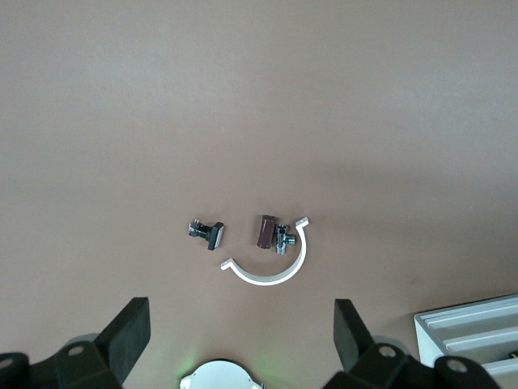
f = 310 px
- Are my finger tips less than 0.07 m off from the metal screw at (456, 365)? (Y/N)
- N
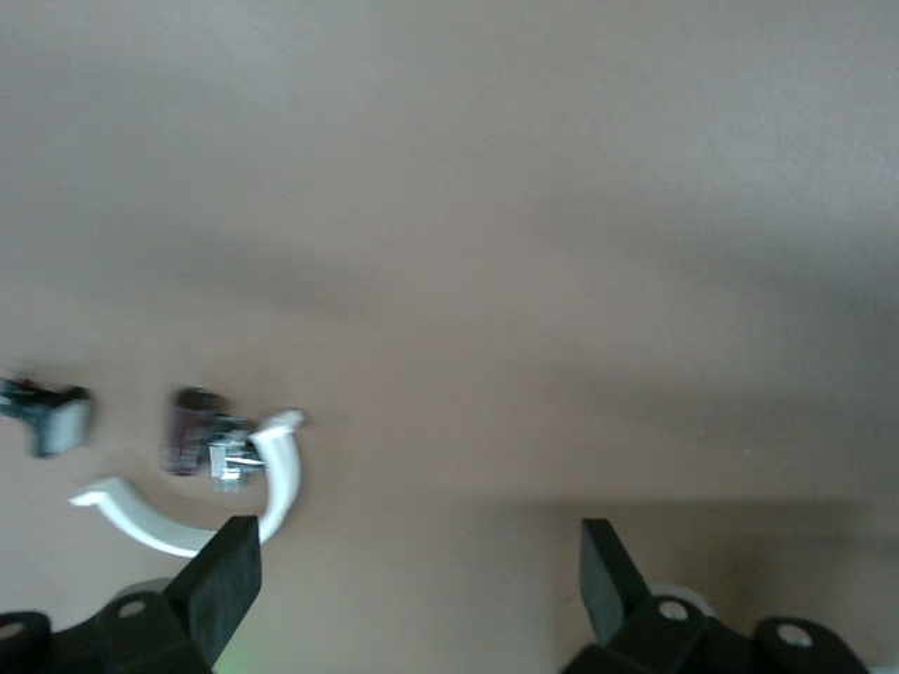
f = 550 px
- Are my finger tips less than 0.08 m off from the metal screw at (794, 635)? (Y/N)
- N
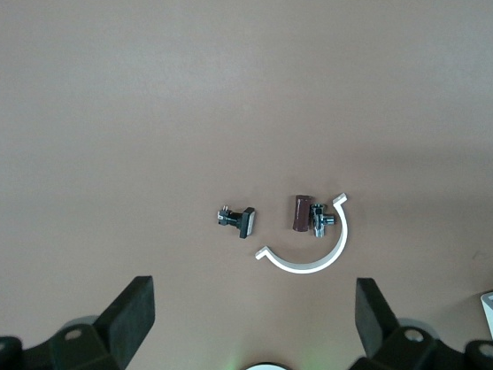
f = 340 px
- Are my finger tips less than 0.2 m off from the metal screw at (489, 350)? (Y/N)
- Y
